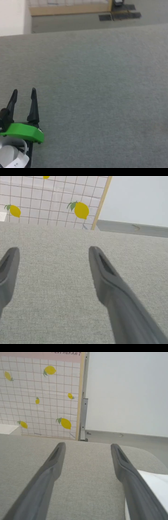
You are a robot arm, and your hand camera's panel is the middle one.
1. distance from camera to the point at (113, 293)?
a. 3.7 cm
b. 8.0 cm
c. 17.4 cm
b
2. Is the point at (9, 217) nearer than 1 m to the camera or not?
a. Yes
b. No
a
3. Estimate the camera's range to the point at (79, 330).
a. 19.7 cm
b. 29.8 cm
a
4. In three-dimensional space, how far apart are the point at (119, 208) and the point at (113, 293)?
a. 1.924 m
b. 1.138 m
b
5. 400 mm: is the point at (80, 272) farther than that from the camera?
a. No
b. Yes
a
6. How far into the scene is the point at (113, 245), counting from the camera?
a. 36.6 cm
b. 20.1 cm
a
